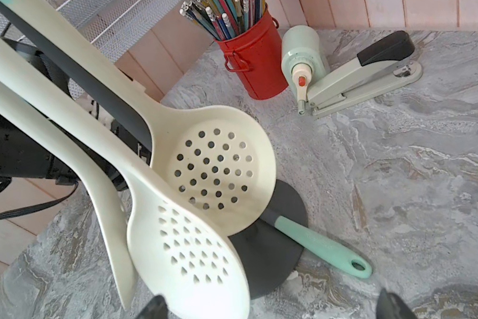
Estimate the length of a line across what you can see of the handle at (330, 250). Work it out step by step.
True size: about 11.2 cm
Edges: (275, 221), (371, 273)
Apparent size = sqrt((371 - 275)^2 + (273 - 221)^2) = 109 px
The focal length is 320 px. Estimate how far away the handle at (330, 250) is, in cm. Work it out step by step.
Depth = focal length * true size / apparent size = 320 * 11.2 / 109 = 32.9 cm
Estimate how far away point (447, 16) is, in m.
0.47
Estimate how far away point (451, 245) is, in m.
0.28
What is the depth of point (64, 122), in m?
0.19
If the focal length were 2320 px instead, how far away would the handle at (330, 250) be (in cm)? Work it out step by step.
Depth = focal length * true size / apparent size = 2320 * 11.2 / 109 = 238.4 cm
